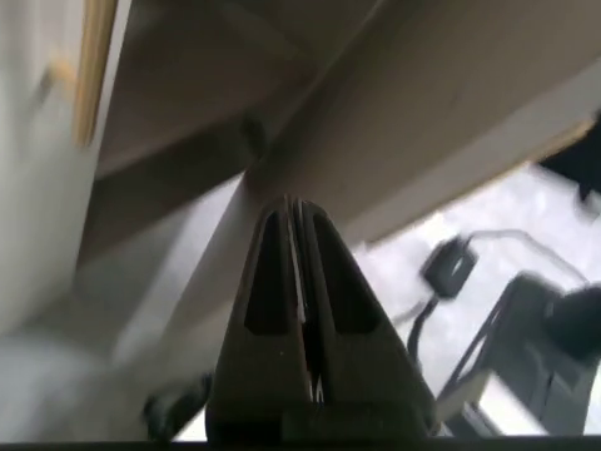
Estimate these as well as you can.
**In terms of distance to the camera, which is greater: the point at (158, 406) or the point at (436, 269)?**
The point at (436, 269)

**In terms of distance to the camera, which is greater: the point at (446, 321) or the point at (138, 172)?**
The point at (446, 321)

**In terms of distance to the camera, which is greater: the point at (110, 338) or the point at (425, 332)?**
The point at (425, 332)

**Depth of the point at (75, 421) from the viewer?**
58.3 cm

